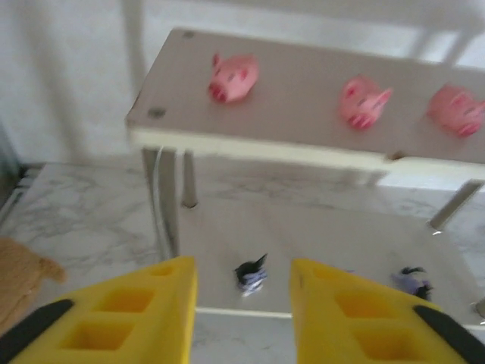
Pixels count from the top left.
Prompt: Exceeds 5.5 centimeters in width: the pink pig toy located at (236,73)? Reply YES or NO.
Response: NO

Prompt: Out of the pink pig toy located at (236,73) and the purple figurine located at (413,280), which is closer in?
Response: the pink pig toy

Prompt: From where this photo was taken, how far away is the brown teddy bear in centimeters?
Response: around 38.6 centimeters

